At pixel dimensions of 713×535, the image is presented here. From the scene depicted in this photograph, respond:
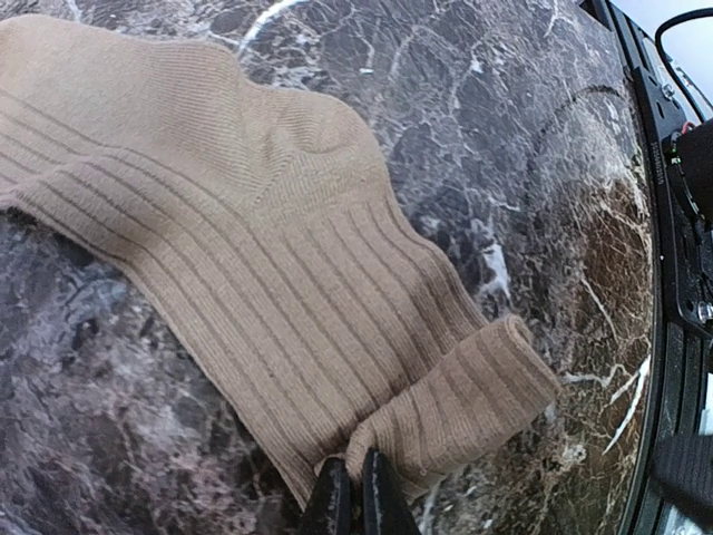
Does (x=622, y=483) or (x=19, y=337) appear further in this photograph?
(x=622, y=483)

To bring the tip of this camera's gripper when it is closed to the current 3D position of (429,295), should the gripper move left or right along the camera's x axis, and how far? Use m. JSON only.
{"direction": "right", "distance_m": 0.022}

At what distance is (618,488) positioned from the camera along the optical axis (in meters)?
0.125

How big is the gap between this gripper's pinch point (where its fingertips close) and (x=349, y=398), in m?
0.020

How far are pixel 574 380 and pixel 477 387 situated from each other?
0.235 feet

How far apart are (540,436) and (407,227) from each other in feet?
0.299

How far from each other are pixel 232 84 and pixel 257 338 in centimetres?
7.9

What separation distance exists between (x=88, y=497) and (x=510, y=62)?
24.3cm

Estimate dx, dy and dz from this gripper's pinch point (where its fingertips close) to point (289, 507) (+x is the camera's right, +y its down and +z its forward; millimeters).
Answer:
(-19, 13, 0)

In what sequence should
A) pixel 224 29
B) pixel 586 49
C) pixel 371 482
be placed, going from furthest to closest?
pixel 586 49
pixel 224 29
pixel 371 482

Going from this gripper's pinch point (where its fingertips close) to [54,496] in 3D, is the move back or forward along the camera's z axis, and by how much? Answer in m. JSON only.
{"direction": "back", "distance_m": 0.019}

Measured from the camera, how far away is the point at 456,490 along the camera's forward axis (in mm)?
106

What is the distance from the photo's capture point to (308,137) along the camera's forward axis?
4.49 inches

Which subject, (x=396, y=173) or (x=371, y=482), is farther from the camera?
(x=396, y=173)

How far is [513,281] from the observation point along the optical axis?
12.9 cm

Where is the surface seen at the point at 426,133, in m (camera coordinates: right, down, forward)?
(0.029, -0.050, 0.133)

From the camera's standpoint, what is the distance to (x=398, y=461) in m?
0.090

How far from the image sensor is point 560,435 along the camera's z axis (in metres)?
0.122

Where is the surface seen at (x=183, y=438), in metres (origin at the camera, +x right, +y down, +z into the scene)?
(-0.044, 0.046, 0.090)

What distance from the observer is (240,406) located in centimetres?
9.4

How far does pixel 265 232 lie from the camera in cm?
10.4

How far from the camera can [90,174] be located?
0.090 m

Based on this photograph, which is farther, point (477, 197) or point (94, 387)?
point (477, 197)

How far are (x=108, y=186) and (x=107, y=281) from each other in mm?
26

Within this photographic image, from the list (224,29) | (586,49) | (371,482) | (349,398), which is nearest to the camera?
(371,482)

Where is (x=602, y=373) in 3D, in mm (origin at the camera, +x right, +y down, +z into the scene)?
(109, 45, 134)

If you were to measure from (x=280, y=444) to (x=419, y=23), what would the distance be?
6.92 inches
